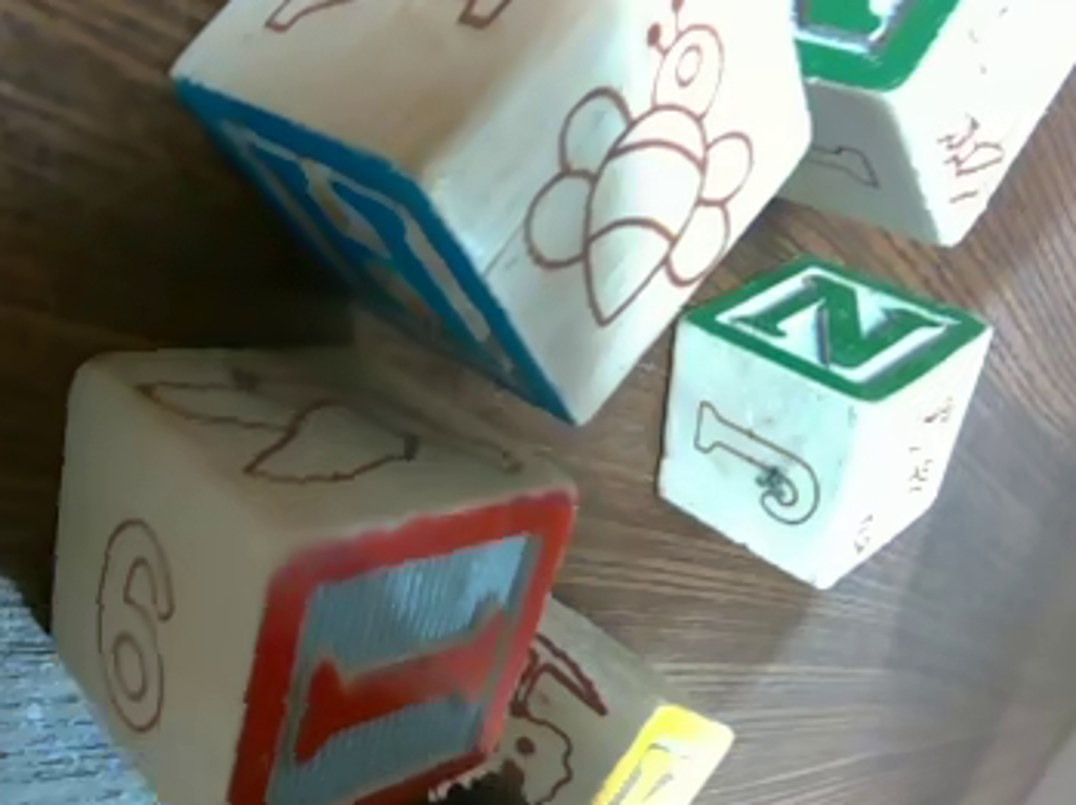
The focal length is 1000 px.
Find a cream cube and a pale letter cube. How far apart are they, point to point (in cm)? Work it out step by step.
Cream cube: pixel (827, 365), depth: about 12.3 cm
Pale letter cube: pixel (312, 535), depth: about 6.4 cm
Difference in the image plane: about 5.7 cm
Depth difference = 12.3 - 6.4 = 5.9 cm
Distance = sqrt(difference in the image plane^2 + depth difference^2) = sqrt(5.7^2 + 5.9^2) = 8.2 cm
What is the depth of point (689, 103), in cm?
6.7
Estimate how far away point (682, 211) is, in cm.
7.2
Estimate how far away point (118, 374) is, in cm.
7.8
